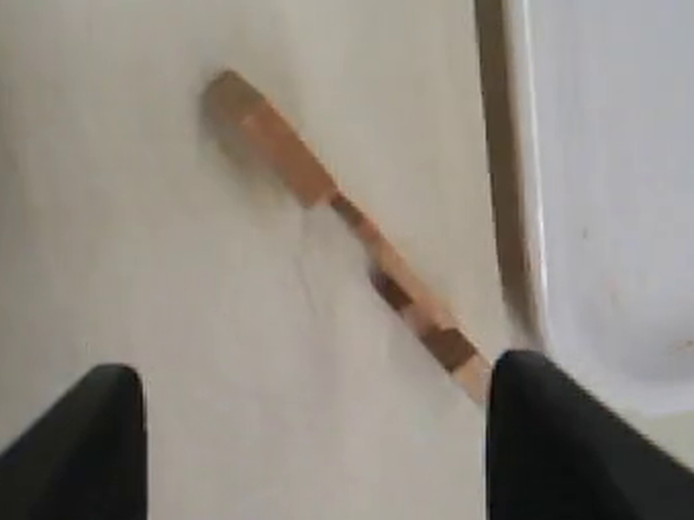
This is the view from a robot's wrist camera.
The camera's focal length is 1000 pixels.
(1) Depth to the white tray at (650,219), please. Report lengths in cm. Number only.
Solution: 19.8
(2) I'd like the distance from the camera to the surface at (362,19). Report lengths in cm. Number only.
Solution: 16.8
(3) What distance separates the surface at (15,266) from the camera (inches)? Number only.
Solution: 6.4
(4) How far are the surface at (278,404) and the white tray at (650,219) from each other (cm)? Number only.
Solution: 7.9
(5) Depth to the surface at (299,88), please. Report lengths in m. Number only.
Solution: 0.168
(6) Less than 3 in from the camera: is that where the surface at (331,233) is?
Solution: no
